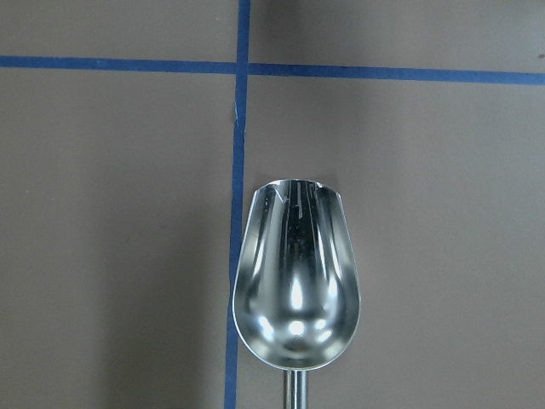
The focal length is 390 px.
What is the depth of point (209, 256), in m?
0.343
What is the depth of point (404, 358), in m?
0.344
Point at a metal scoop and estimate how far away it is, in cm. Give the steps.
Location: (295, 285)
Edges: (283, 371), (318, 182)
Span in the image = √((318 − 283)² + (371 − 182)²) = 192 px
Real span ≈ 15.7 cm
Depth = focal length × real span ÷ span in the image = 390 × 15.7 ÷ 192 = 31.9 cm
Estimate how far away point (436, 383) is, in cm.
34.4
